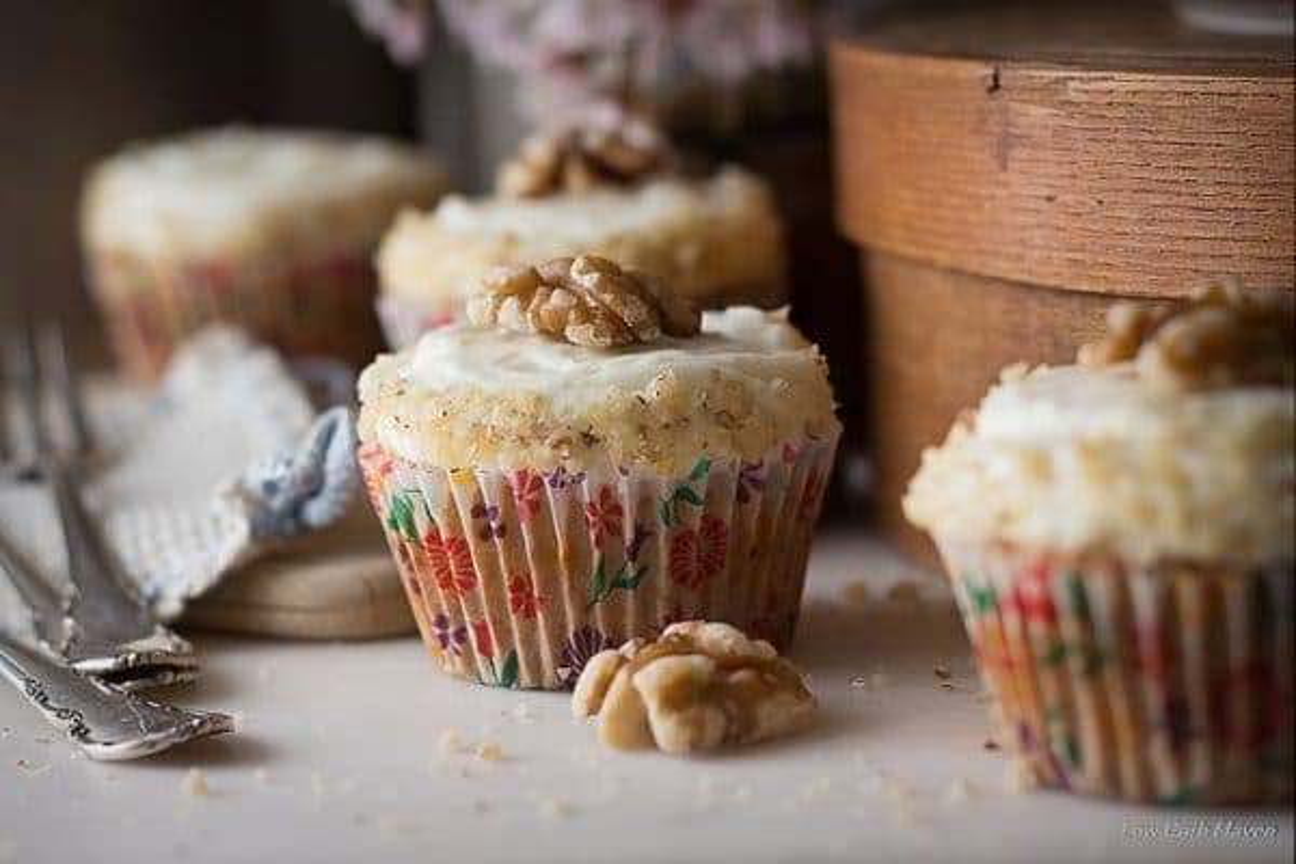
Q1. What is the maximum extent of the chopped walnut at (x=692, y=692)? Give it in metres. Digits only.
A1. 0.032

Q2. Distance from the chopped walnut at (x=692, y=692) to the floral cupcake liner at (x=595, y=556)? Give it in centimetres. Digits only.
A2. 3.2

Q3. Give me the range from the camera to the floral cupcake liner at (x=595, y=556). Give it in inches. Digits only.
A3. 17.7

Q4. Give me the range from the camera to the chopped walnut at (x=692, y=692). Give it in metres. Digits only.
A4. 0.428

